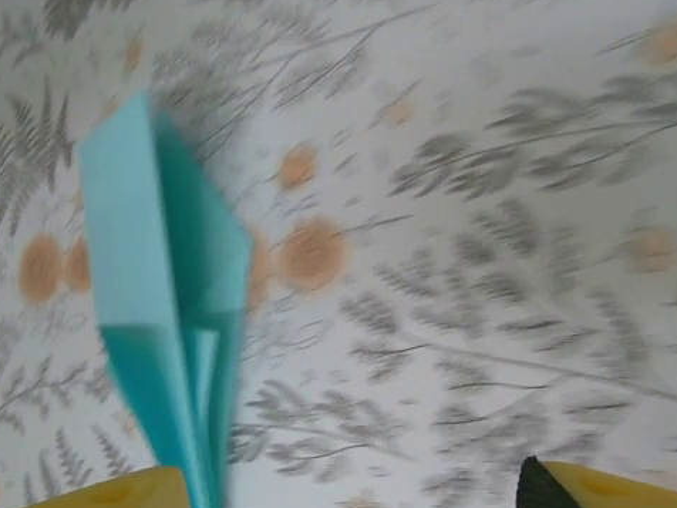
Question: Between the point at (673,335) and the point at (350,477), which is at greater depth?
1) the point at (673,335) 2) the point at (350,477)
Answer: 2)

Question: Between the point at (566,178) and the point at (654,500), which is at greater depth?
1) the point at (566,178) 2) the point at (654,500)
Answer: 1)

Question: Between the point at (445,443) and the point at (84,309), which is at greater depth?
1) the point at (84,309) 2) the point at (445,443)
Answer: 1)

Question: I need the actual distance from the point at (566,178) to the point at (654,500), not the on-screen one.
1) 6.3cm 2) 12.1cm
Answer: 2)

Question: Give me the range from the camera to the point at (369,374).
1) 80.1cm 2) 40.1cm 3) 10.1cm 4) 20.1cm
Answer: 4)

